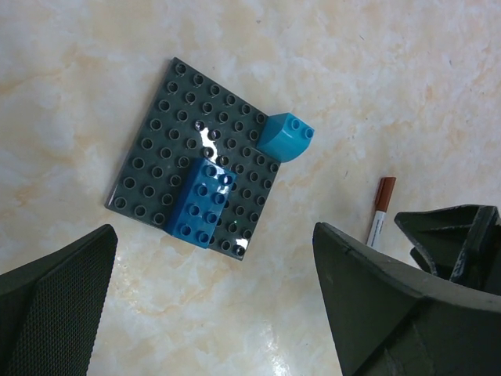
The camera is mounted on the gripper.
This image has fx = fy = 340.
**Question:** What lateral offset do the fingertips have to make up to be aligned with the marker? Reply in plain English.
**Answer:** My estimate is 7.7 inches to the right.

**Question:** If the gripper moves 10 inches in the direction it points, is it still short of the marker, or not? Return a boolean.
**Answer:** false

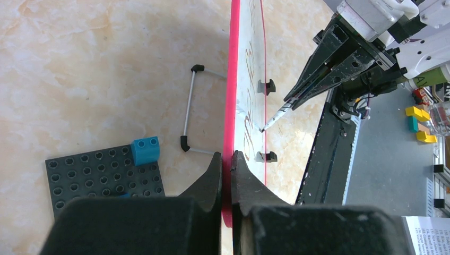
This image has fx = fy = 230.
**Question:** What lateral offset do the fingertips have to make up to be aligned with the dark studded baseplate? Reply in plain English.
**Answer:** My estimate is 6.5 inches to the left.

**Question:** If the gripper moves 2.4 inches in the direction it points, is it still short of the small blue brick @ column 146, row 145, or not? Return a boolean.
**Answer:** true

